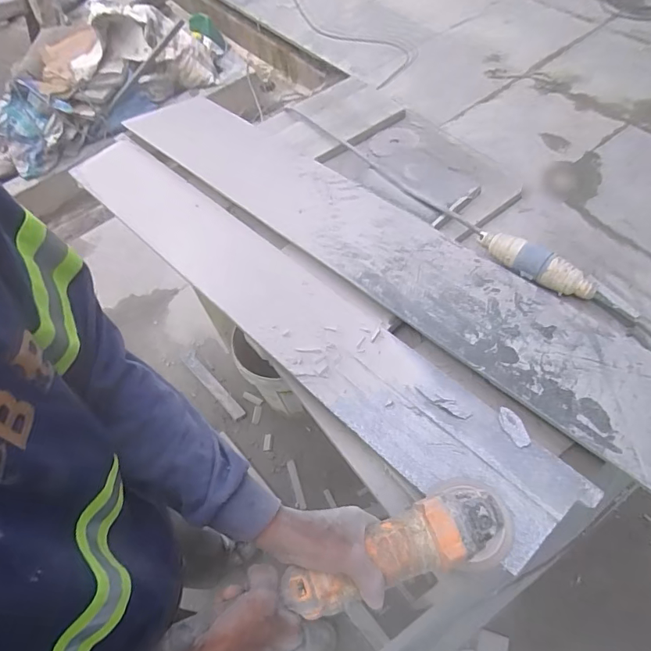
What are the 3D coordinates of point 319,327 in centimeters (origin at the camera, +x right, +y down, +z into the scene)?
(-0.9, 0.6, 71.1)

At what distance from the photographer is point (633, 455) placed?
52.6 cm

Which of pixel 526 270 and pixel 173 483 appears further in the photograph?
pixel 526 270

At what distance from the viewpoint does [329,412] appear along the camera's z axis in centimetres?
64.2

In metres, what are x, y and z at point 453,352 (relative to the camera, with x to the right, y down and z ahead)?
(0.182, 0.040, 0.637)

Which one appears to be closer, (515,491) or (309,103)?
(515,491)

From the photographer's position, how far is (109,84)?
7.855 feet

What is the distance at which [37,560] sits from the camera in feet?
0.810

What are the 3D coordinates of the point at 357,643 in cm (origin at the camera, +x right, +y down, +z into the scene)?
(8.3, 82.1, 107.2)

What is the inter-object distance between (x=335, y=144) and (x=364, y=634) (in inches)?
46.10

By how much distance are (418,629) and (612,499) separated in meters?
0.402

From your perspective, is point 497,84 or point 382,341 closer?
point 382,341

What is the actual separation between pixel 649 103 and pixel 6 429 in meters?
2.915

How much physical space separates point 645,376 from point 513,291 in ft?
0.716

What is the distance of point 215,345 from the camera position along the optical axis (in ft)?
5.546

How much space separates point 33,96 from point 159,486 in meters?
2.599

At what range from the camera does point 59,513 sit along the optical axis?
0.274 metres

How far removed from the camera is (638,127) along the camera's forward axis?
224.7cm

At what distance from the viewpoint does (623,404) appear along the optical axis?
57.9 centimetres

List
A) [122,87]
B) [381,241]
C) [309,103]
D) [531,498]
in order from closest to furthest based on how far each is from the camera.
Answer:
[531,498]
[381,241]
[309,103]
[122,87]

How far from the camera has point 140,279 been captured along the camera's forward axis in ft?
6.341

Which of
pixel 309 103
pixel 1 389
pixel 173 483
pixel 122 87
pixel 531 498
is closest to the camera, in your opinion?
pixel 1 389

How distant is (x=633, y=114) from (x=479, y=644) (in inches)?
95.98
